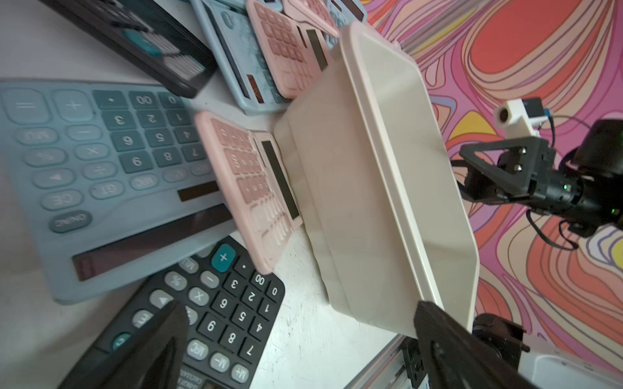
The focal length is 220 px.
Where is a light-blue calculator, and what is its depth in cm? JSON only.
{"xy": [224, 20], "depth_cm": 24.5}
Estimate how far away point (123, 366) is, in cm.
6.3
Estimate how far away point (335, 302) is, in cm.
27.1
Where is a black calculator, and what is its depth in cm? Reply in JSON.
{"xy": [232, 299], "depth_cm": 19.7}
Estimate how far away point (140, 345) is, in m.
0.070
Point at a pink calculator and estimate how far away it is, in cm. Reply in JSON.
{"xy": [243, 151], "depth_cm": 18.5}
